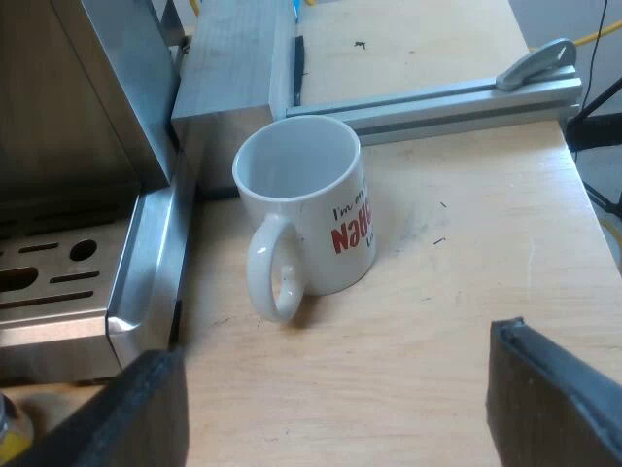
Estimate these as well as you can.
<question>the depth at the spot at column 110, row 230? Answer in millimeters. Reply in plain English.</question>
<answer>The spot at column 110, row 230 sits about 412 mm away.</answer>
<question>Let me know the depth of the mug near column 313, row 233. Answer in millimeters. Reply in plain English.</question>
<answer>Looks like 363 mm.</answer>
<question>How far off is the spot at column 380, row 392 from whoever took this picture? Answer in millimeters. Reply in plain English.</question>
<answer>355 mm or so.</answer>
